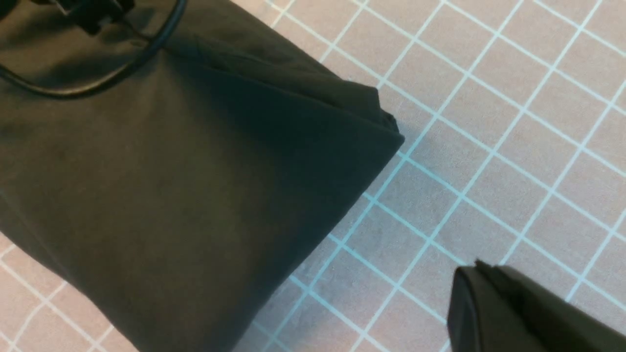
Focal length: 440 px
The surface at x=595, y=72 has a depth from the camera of 33cm.
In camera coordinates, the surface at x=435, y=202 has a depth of 32cm.
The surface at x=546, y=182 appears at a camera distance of 32cm.
